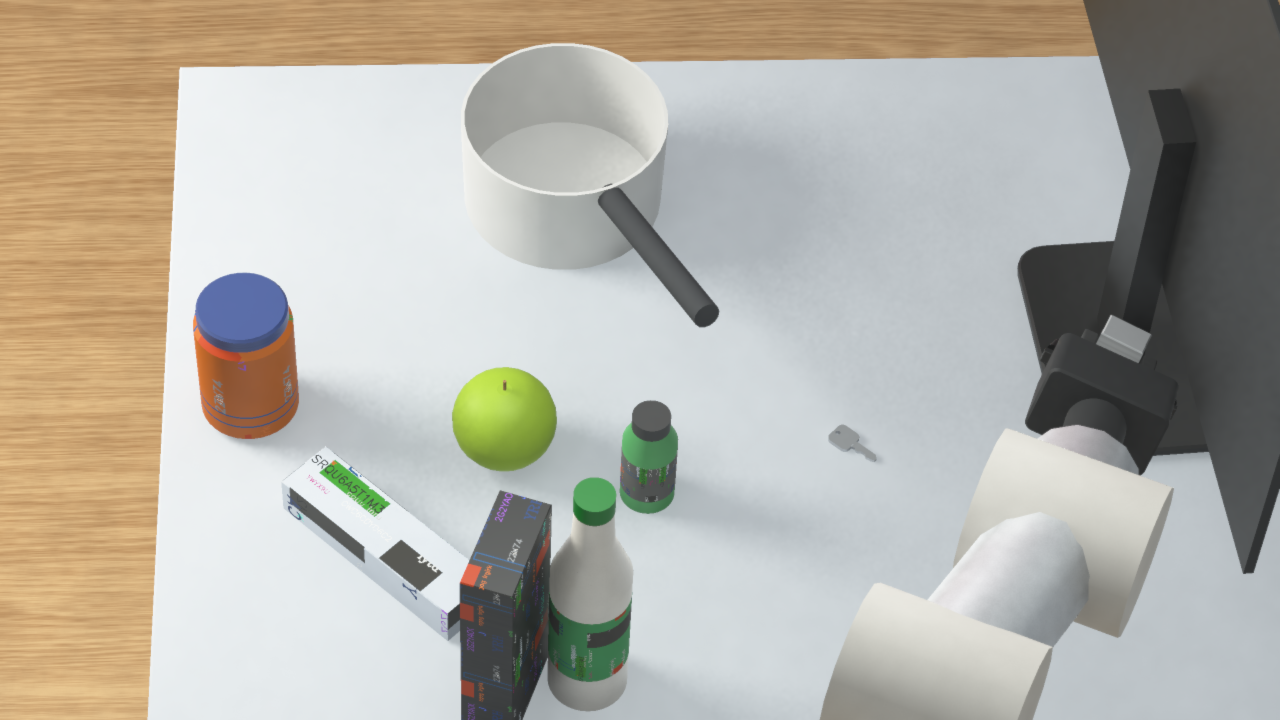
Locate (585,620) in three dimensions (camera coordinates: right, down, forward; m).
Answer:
(-0.039, 0.187, 2.382)

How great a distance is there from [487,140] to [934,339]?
418 mm

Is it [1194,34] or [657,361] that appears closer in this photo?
[1194,34]

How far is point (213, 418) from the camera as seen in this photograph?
2611mm

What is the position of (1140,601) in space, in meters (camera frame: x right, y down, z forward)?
(0.384, 0.185, 2.555)

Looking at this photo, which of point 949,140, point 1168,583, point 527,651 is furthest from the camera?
point 949,140

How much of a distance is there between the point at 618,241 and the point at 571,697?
0.442 metres

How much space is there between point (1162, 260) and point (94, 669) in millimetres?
1296

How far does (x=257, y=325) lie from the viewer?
2536 mm

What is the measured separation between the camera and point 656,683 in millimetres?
2493

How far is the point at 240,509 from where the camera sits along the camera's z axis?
2580mm

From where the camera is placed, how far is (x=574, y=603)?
7.774ft

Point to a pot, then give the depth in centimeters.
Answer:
(571, 164), 281.1 centimeters

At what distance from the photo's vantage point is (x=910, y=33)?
3966 millimetres

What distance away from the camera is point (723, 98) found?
2.871m

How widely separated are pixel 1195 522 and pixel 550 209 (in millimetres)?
570

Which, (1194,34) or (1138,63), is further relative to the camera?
(1138,63)

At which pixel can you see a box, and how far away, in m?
(378, 538), 2.523 m

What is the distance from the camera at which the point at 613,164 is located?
9.229 ft
